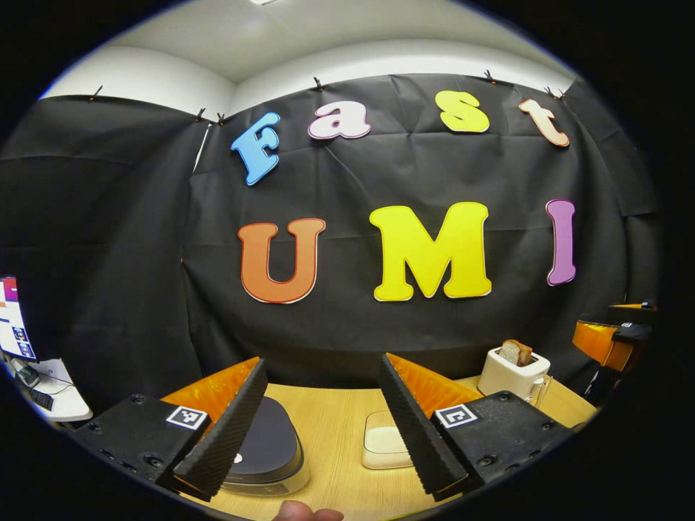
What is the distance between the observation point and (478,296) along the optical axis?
515 mm

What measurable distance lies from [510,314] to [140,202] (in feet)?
4.273

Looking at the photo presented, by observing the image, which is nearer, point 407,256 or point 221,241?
point 407,256

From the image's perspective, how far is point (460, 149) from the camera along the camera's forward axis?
53.8 cm

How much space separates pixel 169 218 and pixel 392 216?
2.716 ft

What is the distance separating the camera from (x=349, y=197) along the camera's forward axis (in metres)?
0.622

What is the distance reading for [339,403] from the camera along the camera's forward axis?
52.9cm

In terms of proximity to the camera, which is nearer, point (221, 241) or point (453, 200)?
point (453, 200)

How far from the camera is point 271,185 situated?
72.7cm

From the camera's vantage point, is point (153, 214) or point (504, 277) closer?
point (504, 277)

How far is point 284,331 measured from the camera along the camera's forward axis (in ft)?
2.062

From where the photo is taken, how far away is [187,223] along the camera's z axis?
0.750 metres

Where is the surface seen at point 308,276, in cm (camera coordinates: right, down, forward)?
(-11.2, 5.3, 64.3)

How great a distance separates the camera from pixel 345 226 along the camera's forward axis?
628mm

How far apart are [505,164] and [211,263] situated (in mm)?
1054

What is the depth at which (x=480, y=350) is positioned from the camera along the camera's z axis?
1.719 ft

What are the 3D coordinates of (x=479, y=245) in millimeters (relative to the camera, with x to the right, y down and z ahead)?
(336, -43, 513)

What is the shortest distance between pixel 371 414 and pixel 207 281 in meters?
0.727

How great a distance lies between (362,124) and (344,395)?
3.144 ft

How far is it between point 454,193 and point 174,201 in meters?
0.999

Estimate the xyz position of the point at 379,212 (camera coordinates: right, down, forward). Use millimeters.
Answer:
(86, -143, 585)
